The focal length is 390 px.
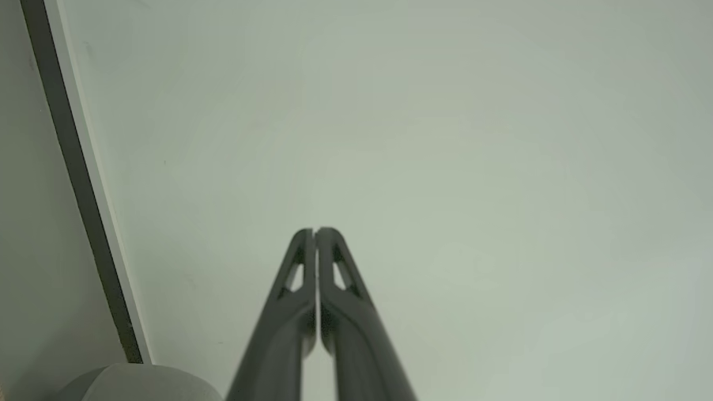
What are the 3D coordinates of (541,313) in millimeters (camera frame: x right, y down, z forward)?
(426, 264, 936)

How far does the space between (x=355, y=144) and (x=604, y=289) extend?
658mm

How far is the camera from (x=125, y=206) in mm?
735

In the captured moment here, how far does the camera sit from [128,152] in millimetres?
686

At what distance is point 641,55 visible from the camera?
2.232 feet

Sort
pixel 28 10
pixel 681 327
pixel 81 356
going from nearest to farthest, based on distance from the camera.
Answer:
1. pixel 28 10
2. pixel 81 356
3. pixel 681 327

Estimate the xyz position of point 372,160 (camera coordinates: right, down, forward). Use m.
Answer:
(0.029, -0.074, 0.735)

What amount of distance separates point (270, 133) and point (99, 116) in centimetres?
31.9

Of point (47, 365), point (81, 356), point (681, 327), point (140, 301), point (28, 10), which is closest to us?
point (28, 10)

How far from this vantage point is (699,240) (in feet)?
2.812

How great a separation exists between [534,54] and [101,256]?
0.929 meters

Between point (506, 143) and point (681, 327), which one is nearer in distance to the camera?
point (506, 143)

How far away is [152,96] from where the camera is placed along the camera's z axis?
64.5 centimetres

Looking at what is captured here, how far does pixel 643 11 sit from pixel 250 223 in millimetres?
765

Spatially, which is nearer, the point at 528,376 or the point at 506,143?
the point at 506,143

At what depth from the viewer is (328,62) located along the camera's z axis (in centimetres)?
64.9

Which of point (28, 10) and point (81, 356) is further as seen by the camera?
point (81, 356)

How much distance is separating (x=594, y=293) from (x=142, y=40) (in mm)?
1054

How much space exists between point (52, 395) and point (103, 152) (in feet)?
1.571

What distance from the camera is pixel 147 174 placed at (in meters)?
0.710

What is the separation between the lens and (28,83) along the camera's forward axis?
581mm

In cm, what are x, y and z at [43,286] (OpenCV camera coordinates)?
(-57.3, 15.8, 62.5)

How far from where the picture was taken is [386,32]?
63.6 cm
